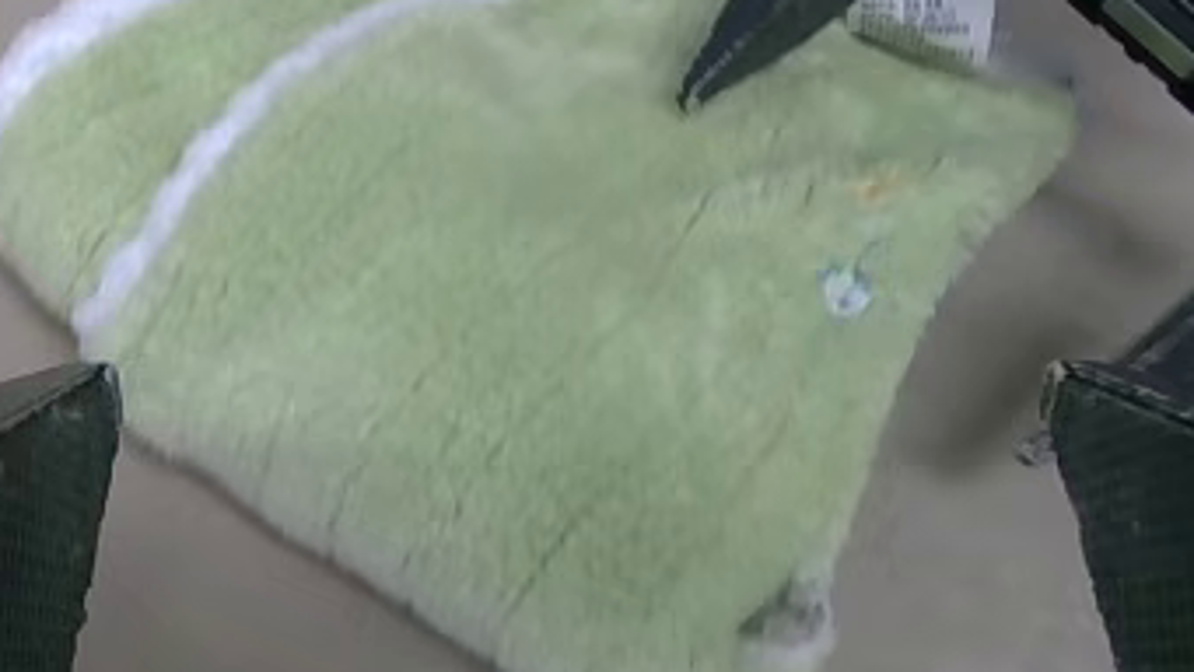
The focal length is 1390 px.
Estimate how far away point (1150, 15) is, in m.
0.200
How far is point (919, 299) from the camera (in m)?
0.193
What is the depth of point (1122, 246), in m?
0.238
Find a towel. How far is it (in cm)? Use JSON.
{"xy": [533, 341], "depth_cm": 17.8}
